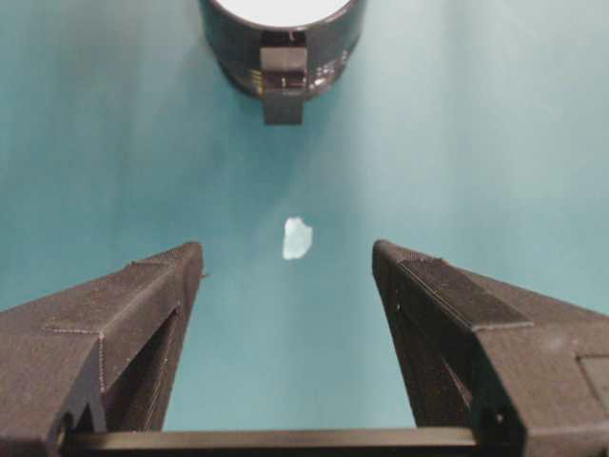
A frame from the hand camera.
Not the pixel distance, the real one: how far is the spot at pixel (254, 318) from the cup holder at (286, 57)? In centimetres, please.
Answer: Approximately 10.5 centimetres
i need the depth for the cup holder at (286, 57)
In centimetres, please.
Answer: Approximately 21.3 centimetres
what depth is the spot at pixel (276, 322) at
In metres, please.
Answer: Approximately 0.250 metres
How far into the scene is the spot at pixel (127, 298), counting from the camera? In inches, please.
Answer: Approximately 4.4 inches
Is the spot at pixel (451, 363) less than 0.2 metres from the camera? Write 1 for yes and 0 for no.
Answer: 1
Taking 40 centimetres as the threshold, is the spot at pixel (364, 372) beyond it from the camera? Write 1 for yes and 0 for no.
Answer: 0
